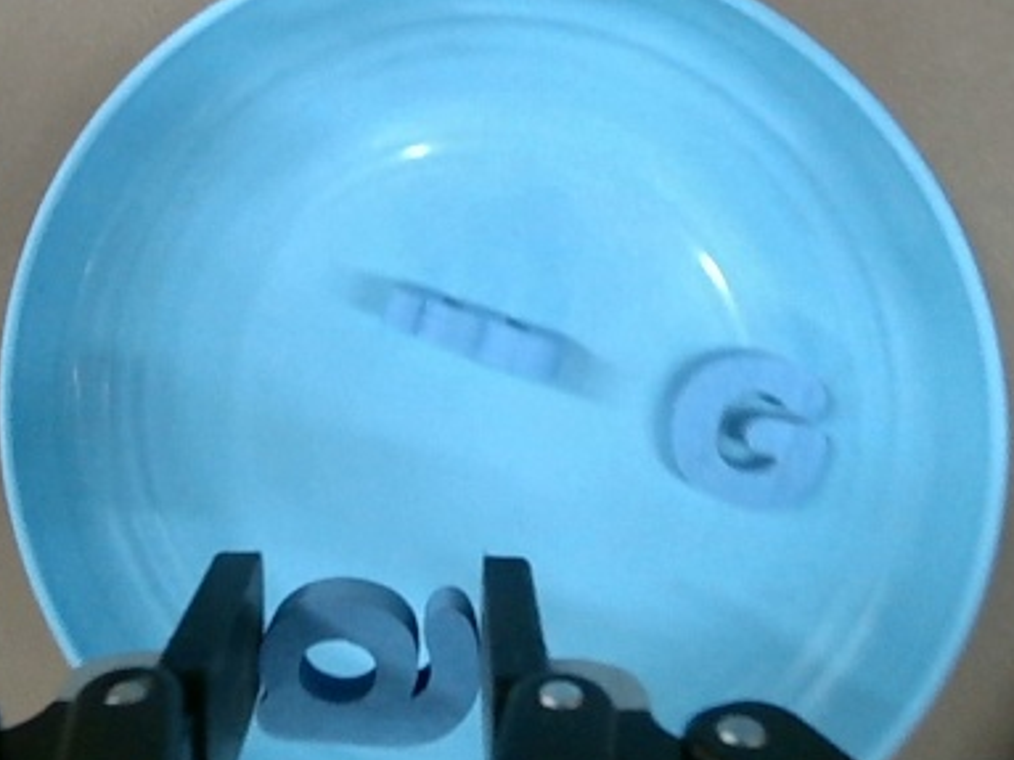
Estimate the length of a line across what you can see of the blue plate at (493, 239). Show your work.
True size ≈ 18.9 cm
Opposite edges: (25, 257), (1002, 384)
Apparent size = sqrt((1002 - 25)^2 + (384 - 257)^2) = 985 px
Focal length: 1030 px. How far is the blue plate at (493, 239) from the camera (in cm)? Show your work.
Distance = focal length * true size / apparent size = 1030 * 18.9 / 985 = 19.8 cm
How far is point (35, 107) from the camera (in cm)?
23.6
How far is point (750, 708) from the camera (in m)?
0.111
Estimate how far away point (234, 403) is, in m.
0.228
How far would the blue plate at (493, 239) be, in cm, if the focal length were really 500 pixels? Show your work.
Distance = focal length * true size / apparent size = 500 * 18.9 / 985 = 9.6 cm
